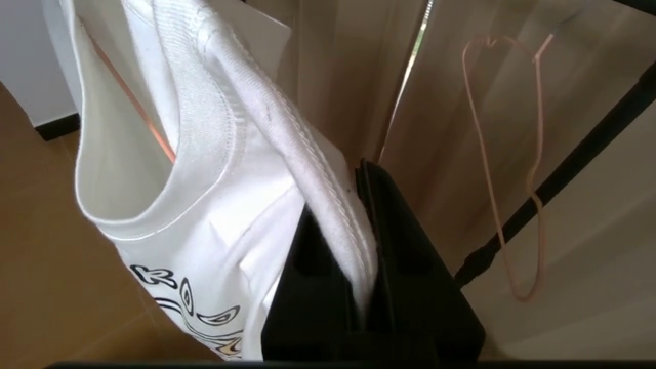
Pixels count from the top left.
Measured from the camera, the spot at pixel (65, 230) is 131.8 cm away.
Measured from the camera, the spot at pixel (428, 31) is 68.2 cm away.
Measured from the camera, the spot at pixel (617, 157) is 52.6 cm away.
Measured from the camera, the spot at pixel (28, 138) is 159.1 cm away.
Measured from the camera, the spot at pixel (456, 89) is 73.0 cm away.
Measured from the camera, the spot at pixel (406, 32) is 73.0 cm away.
